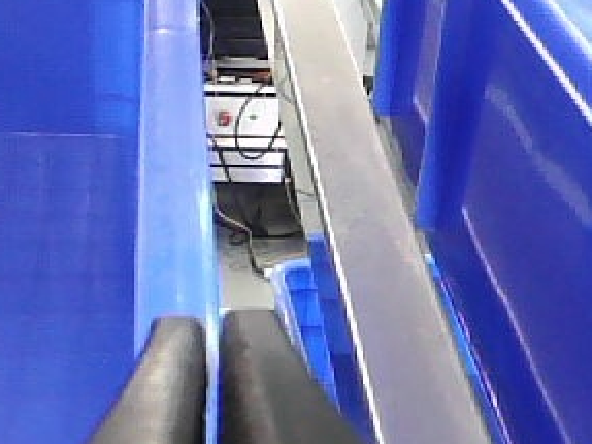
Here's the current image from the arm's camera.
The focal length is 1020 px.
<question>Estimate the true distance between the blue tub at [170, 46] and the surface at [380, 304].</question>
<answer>approximately 17.1 centimeters</answer>
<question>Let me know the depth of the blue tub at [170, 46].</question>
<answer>approximately 26.3 centimeters</answer>
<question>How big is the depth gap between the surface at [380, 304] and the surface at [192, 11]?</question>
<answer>approximately 11.4 centimeters</answer>
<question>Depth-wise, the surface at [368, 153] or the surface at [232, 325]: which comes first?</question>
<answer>the surface at [232, 325]</answer>
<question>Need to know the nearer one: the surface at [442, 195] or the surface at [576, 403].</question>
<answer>the surface at [576, 403]</answer>
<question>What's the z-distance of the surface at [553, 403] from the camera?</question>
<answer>approximately 33.4 centimeters</answer>
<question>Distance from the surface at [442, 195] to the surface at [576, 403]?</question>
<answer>approximately 13.5 centimeters</answer>
